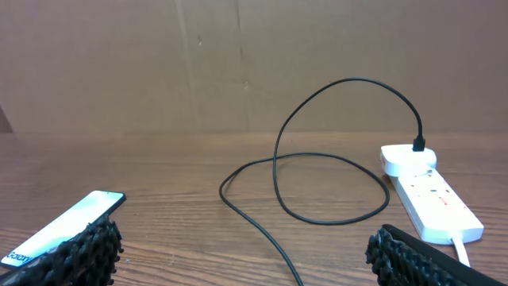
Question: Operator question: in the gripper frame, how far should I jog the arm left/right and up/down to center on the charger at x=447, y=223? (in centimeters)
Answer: Move the gripper 22.5 centimeters to the right and 13.8 centimeters down.

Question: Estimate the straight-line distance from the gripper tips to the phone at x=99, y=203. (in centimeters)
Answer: Something like 42.5 centimeters.

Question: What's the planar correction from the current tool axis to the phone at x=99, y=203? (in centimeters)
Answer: The in-plane displacement from the gripper axis to the phone at x=99, y=203 amounts to 25.7 centimeters to the left and 20.1 centimeters down.

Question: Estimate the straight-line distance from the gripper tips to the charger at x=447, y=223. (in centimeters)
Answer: Something like 30.8 centimeters.

